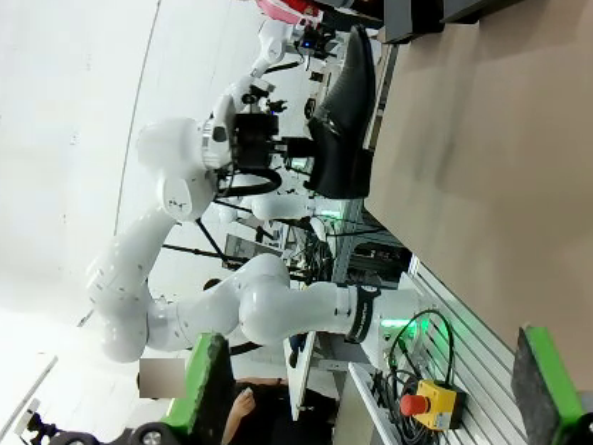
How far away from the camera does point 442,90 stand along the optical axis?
0.857 meters

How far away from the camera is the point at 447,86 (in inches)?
33.05

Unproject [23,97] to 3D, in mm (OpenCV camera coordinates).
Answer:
(-2580, -1124, 4270)

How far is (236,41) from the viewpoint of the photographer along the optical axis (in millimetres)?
4532

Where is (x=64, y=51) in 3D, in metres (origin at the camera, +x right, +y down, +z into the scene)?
(-2.174, -1.531, 4.262)

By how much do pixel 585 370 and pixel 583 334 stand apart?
31 millimetres

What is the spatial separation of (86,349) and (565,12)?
407.8cm

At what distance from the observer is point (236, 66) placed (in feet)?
15.031

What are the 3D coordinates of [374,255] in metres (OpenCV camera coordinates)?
(0.375, 0.159, 2.467)

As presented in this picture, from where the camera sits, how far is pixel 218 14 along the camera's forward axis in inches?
175.11

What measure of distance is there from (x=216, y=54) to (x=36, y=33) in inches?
69.49

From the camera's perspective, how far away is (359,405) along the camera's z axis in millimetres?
1246

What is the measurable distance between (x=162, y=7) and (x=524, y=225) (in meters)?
4.551

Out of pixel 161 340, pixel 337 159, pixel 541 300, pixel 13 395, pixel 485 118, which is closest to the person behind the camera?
pixel 541 300

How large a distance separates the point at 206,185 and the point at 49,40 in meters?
4.283

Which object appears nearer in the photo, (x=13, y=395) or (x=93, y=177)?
(x=13, y=395)

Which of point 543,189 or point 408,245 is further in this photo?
point 408,245

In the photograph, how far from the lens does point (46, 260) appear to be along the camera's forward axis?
4587 millimetres

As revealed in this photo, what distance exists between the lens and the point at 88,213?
15.054ft

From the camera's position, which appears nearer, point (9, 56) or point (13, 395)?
point (13, 395)

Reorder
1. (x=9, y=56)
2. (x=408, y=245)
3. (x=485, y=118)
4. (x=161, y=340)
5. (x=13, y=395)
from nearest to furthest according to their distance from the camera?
(x=485, y=118) → (x=408, y=245) → (x=161, y=340) → (x=13, y=395) → (x=9, y=56)

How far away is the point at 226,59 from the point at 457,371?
13.670ft

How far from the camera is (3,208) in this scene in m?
4.423
